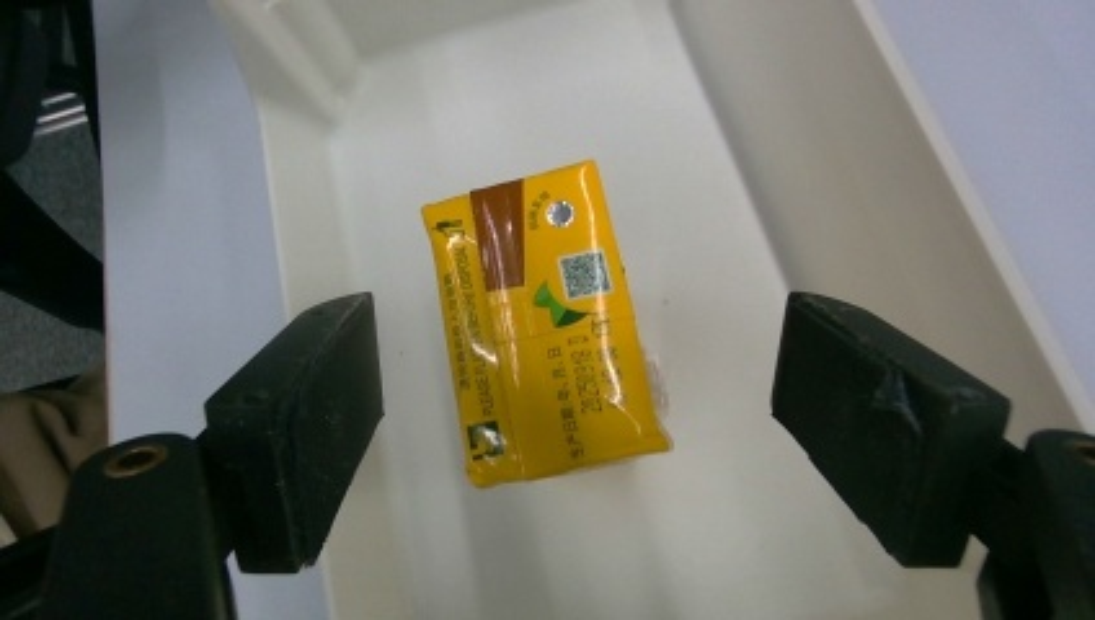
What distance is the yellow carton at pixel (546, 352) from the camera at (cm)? 11.2 cm
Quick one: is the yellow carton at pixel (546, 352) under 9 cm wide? Yes
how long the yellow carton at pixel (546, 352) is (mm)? 60 mm
